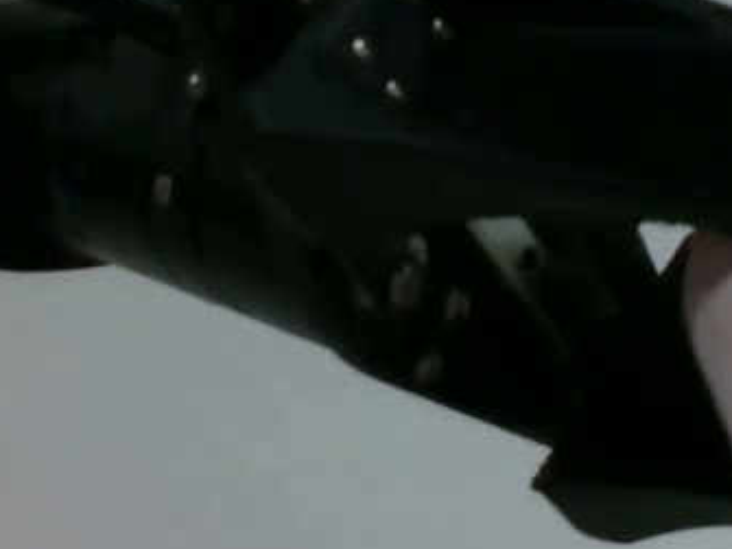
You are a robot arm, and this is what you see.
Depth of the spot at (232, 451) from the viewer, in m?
0.820
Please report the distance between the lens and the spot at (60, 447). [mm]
868
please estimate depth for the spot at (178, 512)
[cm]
85.0
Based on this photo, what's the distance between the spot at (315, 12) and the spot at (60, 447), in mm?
720
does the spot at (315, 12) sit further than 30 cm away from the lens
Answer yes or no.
No
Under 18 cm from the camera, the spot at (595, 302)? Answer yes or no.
No
